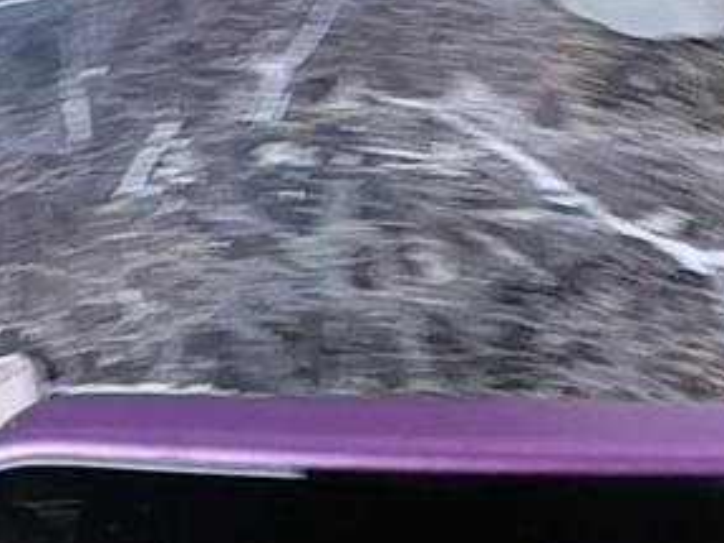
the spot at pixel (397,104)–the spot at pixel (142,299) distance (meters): 0.128
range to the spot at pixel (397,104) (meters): 0.323
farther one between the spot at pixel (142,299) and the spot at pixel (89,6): spot at pixel (89,6)
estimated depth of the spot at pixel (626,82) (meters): 0.282
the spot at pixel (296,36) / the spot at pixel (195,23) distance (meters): 0.065
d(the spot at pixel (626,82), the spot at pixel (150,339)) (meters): 0.204
